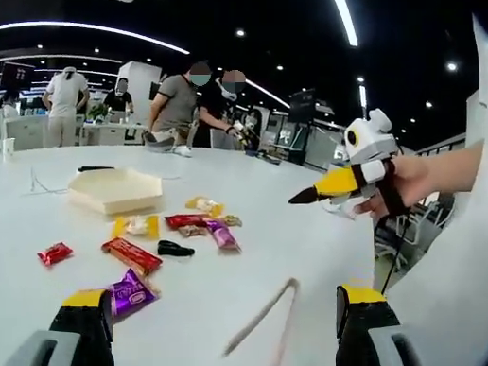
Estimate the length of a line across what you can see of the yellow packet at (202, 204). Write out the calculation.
True size ≈ 7.2 cm
Opposite edges: (191, 200), (222, 212)
Size in pixels = √((222 - 191)² + (212 - 200)²) = 33 px
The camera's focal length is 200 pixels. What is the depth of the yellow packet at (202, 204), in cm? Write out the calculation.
Distance = focal length × true size / size in pixels = 200 × 7.2 / 33 = 43.6 cm
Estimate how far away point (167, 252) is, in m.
0.26
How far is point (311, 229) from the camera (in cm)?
43.5
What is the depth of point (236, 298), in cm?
20.7
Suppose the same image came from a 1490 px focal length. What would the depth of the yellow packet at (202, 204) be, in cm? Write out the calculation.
Distance = focal length × true size / size in pixels = 1490 × 7.2 / 33 = 325.1 cm
